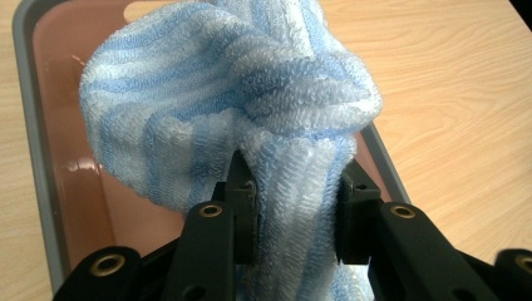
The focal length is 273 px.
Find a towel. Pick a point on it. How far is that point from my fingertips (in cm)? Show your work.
Where the fingertips would meet: at (290, 166), depth ≈ 11.2 cm
Towel: at (251, 106), depth ≈ 8.9 cm
Forward = object depth − fingertip depth = 8.9 − 11.2 = -2.3 cm
Right of the fingertips ≈ -1.5 cm
Down from the fingertips ≈ -2.1 cm
Total distance = √(forward² + right² + down²) = √((-2.3)² + (-1.5)² + (-2.1)²) = 3.5 cm
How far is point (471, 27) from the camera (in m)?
0.46
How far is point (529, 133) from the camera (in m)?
0.40
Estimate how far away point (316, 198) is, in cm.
7.8
